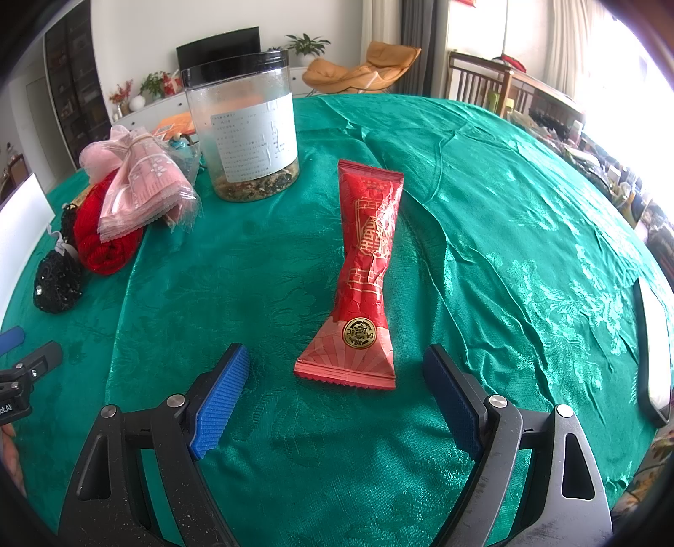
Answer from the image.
Would you say the spot at pixel <213, 231> sits under 20 in away from the camera? True or false?
Answer:
True.
Pick the nearer of the spot at pixel <112, 317> and the spot at pixel <179, 469>. Answer in a sentence.
Answer:
Comparing how far the spot at pixel <112, 317> and the spot at pixel <179, 469> are from the camera, the nearer is the spot at pixel <179, 469>.
How far is the spot at pixel <230, 262> located from the spot at pixel <314, 256>? Answer in a sentence.
Answer:
A string stretched from the spot at pixel <230, 262> to the spot at pixel <314, 256> would measure 2.2 in.
Which would the camera see as farther away: the spot at pixel <295, 101> or the spot at pixel <538, 285>? Answer in a sentence.
Answer:
Of the spot at pixel <295, 101> and the spot at pixel <538, 285>, the more distant from the viewpoint is the spot at pixel <295, 101>.
How far back from the lens is the spot at pixel <230, 262>? Answer in a sentence.
Answer:
The spot at pixel <230, 262> sits 6.3 in from the camera.
Guess how far the spot at pixel <314, 256> is from the lens. Answer in a sentence.
Answer:
The spot at pixel <314, 256> is at a depth of 6.4 in.
